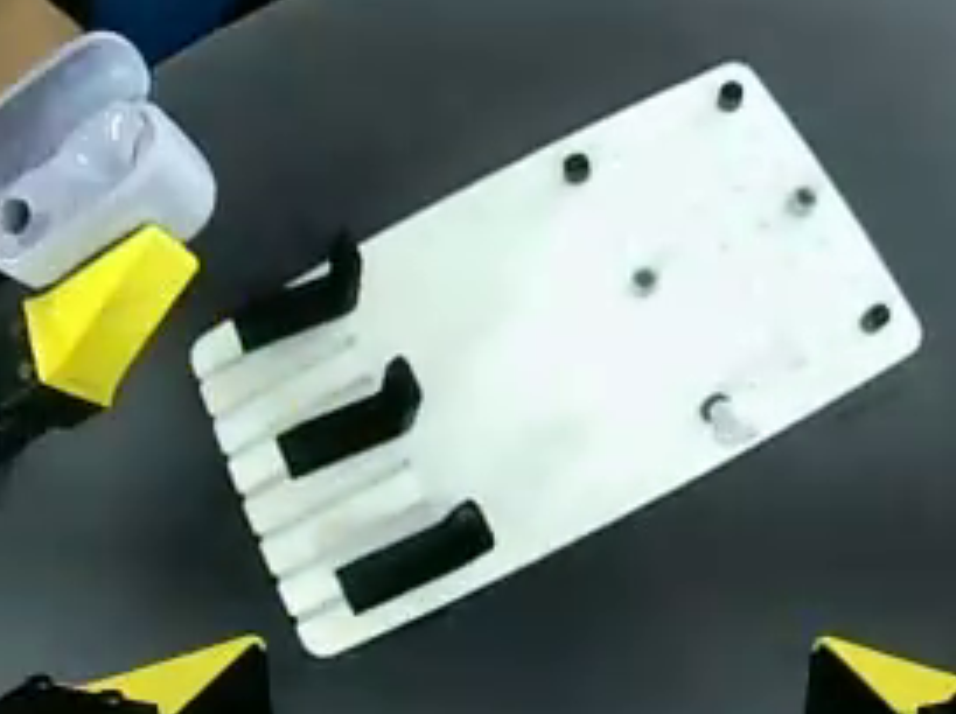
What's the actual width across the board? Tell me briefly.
The real-world width of the board is close to 6.3 inches.
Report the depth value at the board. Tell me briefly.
From where the picture was taken, the board is about 12.2 inches away.
